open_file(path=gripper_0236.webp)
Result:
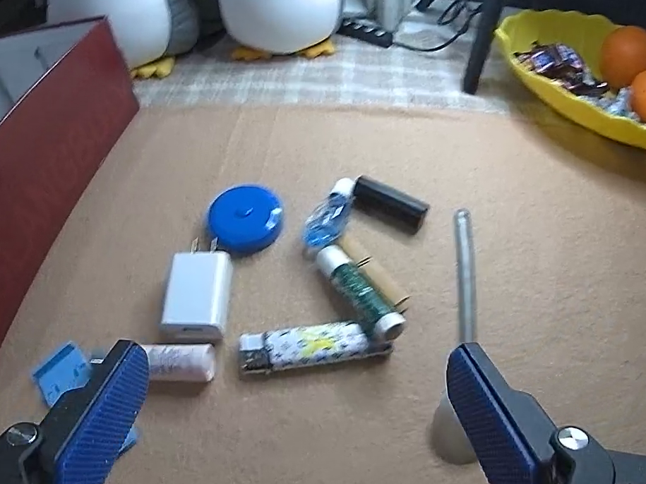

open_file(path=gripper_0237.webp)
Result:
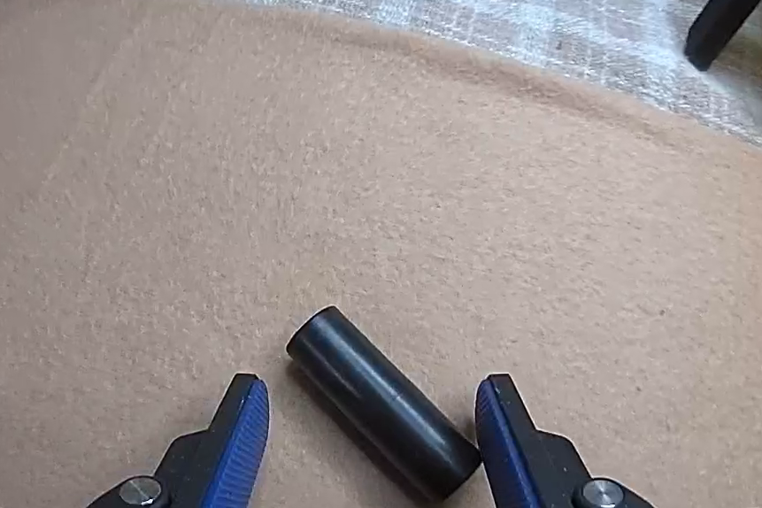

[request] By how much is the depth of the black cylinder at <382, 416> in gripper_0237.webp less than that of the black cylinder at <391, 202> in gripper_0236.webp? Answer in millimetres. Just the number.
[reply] 163
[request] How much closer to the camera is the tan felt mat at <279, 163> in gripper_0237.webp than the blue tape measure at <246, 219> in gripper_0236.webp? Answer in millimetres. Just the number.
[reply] 126
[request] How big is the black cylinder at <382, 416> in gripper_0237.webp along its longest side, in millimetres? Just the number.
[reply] 51
